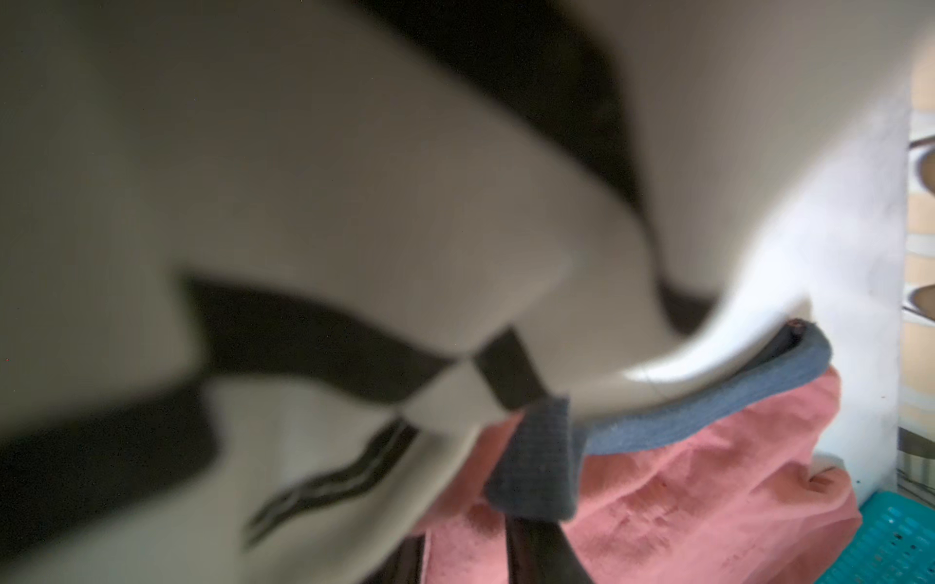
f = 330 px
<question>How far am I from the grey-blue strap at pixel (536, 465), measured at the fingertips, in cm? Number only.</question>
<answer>3.2</answer>
